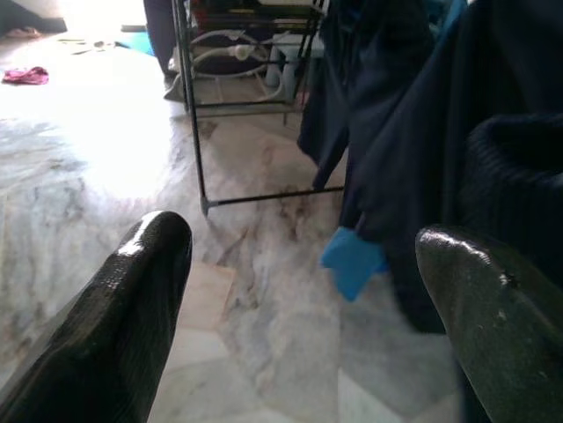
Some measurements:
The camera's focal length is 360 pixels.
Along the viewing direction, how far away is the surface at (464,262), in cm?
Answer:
~7.8 centimeters
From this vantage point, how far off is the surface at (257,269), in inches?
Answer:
~39.5 inches
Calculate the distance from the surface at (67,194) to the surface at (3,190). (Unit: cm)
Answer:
~20.7 centimeters
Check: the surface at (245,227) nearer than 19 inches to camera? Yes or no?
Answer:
No
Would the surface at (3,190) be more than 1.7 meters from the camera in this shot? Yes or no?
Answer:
No
